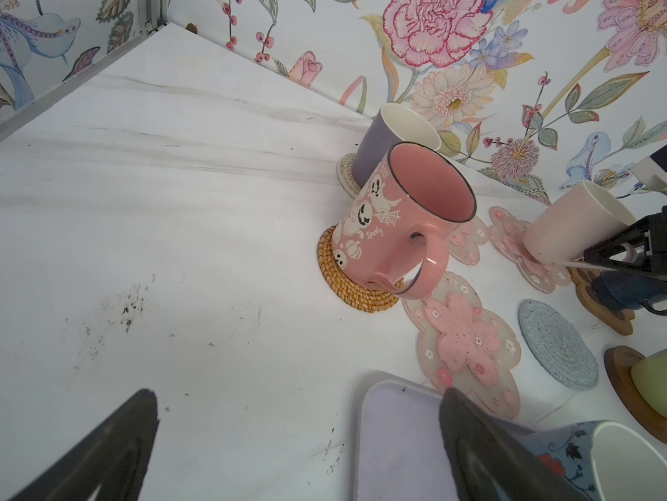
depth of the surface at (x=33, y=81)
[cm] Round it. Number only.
31
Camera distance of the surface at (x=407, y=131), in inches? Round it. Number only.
16
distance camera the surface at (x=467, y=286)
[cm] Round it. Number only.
40
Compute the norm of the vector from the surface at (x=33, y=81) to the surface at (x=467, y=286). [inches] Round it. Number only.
23
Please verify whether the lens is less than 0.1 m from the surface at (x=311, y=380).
No
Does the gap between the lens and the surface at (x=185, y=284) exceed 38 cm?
No
